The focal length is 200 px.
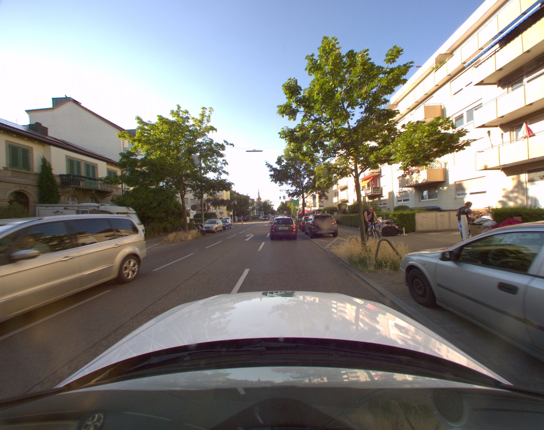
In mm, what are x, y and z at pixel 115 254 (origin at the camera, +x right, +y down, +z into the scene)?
(-3687, 935, 4674)

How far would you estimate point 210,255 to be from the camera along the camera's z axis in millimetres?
8146

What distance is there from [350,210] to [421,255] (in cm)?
3275

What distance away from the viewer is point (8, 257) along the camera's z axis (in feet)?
9.53

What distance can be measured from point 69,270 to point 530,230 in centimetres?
654

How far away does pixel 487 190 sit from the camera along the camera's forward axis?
14015 millimetres

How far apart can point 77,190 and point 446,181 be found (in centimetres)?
3236

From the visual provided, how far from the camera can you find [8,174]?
1403 centimetres

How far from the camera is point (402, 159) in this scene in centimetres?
466

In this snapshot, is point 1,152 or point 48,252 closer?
point 48,252

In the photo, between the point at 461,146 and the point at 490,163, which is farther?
the point at 490,163

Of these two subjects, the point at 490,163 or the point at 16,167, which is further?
the point at 16,167

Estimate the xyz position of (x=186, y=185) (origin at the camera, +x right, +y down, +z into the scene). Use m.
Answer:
(-7.61, -2.37, 17.38)

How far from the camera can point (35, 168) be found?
15644mm

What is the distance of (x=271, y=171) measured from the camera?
25335mm

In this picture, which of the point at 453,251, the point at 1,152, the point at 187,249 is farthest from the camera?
the point at 1,152

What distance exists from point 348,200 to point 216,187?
2969 cm

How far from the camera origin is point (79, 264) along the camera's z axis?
383cm

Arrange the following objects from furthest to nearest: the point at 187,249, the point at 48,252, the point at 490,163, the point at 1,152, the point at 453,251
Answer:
1. the point at 1,152
2. the point at 490,163
3. the point at 187,249
4. the point at 48,252
5. the point at 453,251

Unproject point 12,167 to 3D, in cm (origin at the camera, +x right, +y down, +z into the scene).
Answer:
(-1844, -318, 1426)

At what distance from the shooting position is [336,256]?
7.40 m

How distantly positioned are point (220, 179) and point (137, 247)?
1336 cm

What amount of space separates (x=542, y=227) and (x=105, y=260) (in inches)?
262
